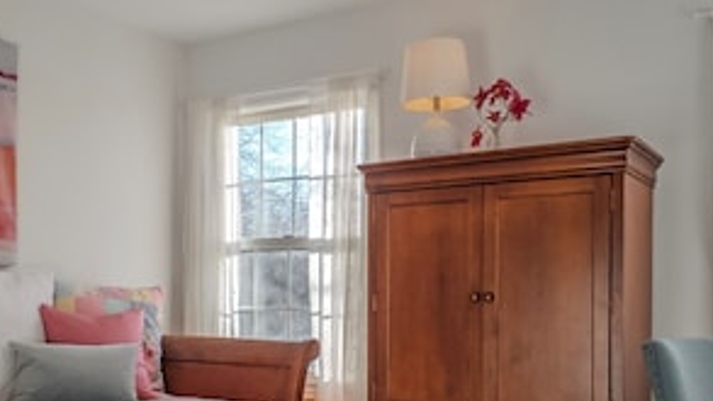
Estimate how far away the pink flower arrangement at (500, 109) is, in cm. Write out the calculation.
Edges: (499, 77), (499, 146)
Real size ≈ 26.7 cm
Size in the image = 146 − 77 = 69 px
Focal length ≈ 850 px
Distance from the camera = focal length × real size ÷ size in the image = 850 × 26.7 ÷ 69 = 328.9 cm
